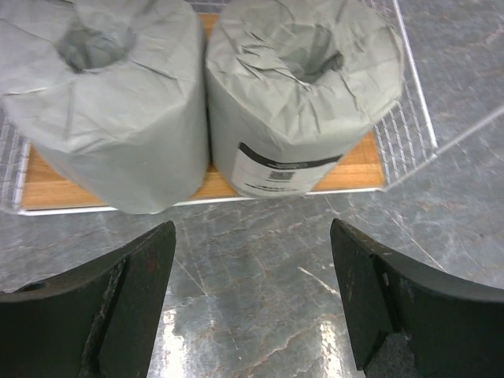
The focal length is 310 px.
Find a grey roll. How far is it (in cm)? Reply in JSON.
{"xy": [305, 72], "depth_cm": 17.6}
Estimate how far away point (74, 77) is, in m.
0.14
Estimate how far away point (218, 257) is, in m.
0.24
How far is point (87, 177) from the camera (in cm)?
16.0
